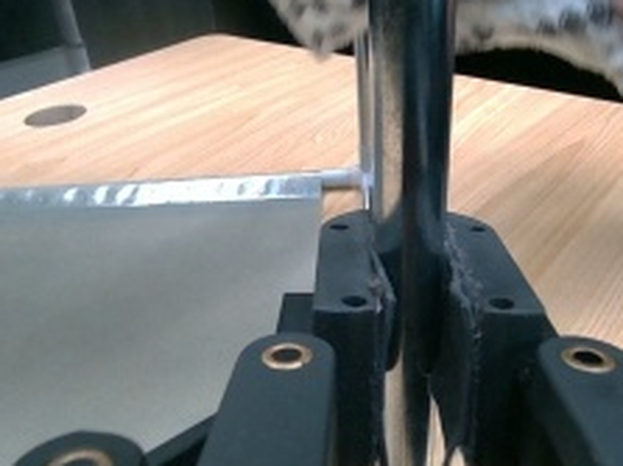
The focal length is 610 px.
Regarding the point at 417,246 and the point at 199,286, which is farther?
the point at 199,286

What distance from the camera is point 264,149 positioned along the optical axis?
431 mm

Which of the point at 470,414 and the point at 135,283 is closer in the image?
the point at 470,414

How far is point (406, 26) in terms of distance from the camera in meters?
0.075

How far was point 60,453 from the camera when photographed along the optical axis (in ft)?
0.195

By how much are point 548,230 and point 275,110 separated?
25.7cm

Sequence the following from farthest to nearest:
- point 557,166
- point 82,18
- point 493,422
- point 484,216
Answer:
point 82,18, point 557,166, point 484,216, point 493,422

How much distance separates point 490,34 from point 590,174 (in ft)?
0.505

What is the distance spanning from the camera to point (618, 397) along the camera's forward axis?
0.206 feet

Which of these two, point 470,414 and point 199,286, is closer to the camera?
point 470,414

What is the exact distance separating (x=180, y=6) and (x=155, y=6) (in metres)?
0.106

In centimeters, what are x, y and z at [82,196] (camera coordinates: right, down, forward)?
(-14.3, -2.3, 38.8)

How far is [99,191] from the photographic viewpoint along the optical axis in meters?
0.393

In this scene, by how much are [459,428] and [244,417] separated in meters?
0.035

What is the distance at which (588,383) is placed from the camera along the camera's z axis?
0.066 metres

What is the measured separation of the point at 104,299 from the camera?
0.979 feet

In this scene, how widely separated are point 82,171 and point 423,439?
37.5 centimetres

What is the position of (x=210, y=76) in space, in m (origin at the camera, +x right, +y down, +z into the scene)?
(-0.095, -0.149, 0.583)

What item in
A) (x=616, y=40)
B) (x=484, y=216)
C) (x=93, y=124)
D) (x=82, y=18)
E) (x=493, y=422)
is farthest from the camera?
(x=82, y=18)

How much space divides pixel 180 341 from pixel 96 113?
32.0 centimetres

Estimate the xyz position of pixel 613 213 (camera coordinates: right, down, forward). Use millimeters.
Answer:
(166, -11, 324)

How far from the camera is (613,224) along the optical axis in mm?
315

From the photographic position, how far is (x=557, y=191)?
35.0cm
